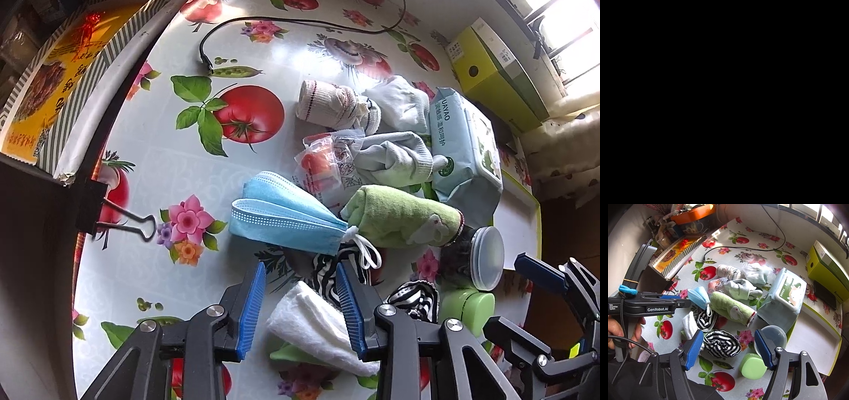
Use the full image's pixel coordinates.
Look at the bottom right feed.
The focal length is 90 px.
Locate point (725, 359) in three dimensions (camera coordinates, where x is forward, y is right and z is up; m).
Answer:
(0.212, -0.009, -0.137)

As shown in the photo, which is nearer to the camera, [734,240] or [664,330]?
[664,330]

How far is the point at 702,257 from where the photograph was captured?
351mm

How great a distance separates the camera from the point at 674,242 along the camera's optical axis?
0.45 meters

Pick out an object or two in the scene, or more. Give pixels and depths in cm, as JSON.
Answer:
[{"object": "striped sock", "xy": [722, 345], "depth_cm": 19.7}]

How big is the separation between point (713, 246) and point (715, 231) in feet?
0.27

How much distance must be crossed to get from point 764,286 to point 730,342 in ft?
0.62

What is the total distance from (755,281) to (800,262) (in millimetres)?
284

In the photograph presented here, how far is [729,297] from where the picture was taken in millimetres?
212

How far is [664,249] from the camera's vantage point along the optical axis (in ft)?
1.43

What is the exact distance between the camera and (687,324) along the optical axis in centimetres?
22.2

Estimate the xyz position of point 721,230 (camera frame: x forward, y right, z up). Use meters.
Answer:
(0.344, -0.035, 0.381)

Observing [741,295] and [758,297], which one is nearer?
[741,295]

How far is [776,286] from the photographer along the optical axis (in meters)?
0.20

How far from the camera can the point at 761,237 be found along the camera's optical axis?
1.207ft

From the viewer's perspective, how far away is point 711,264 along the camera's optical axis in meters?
0.33

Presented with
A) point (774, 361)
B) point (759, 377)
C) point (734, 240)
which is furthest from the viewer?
point (734, 240)

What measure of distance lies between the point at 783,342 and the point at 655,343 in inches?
15.87
